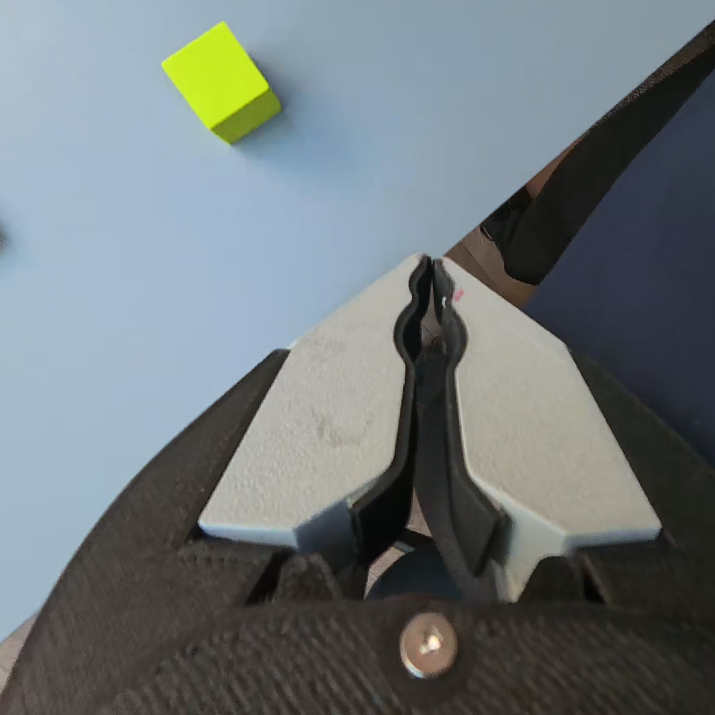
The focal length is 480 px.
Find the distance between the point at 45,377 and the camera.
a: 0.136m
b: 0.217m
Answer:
b
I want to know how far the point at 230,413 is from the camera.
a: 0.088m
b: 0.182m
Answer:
a
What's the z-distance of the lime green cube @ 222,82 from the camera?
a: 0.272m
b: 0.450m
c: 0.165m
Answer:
c
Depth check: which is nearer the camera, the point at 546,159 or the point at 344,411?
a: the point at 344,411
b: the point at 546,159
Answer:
a
